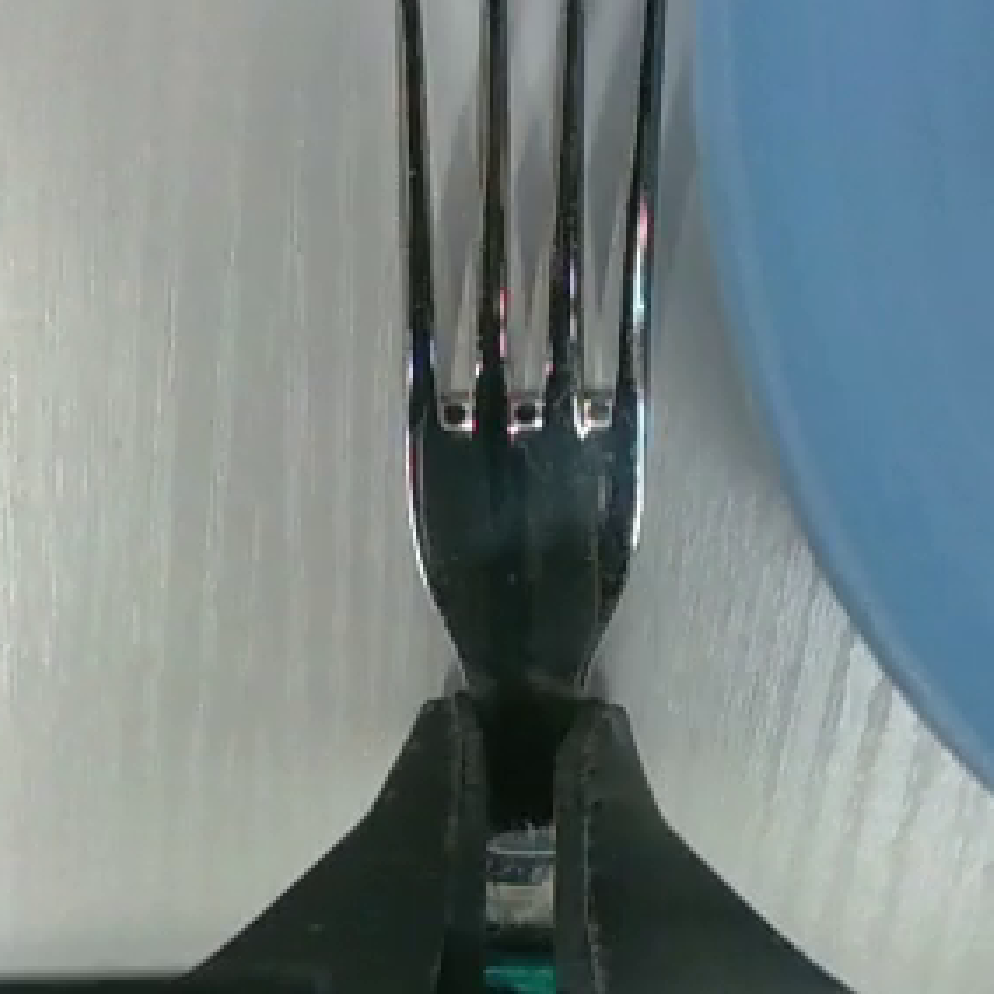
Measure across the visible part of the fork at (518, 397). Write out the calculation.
True span ≈ 2.3 cm
Edges: (407, 397), (649, 397)
Span in pixels = 649 - 407 = 242 px
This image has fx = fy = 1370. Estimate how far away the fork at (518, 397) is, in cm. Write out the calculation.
Depth = focal length × true span / span in pixels = 1370 × 2.3 / 242 = 13.0 cm
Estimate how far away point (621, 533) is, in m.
0.134
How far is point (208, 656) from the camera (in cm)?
14.4
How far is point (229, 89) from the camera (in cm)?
12.3
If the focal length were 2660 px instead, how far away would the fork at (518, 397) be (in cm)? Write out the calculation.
Depth = focal length × true span / span in pixels = 2660 × 2.3 / 242 = 25.3 cm
